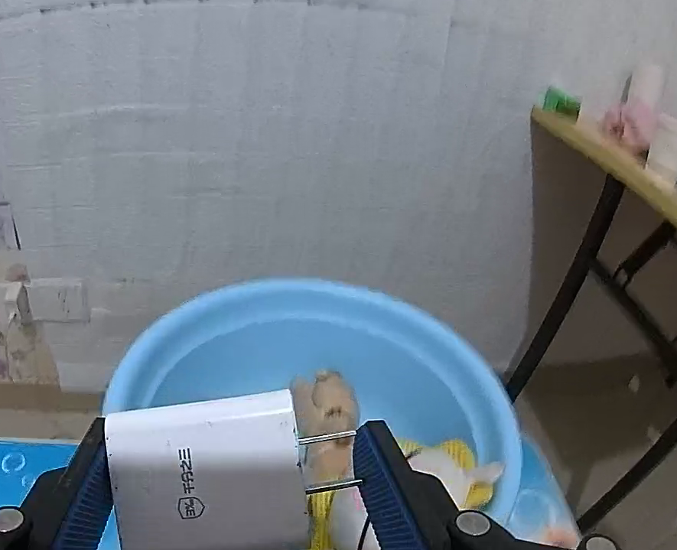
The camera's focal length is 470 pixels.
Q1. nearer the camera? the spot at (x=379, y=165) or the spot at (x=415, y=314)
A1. spot at (x=415, y=314)

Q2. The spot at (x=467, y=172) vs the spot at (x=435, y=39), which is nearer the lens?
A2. spot at (x=435, y=39)

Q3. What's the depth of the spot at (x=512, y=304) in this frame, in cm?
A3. 103.5

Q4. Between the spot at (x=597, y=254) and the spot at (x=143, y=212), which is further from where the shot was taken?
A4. spot at (x=597, y=254)

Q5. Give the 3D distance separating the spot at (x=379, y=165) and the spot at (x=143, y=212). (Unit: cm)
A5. 39.0

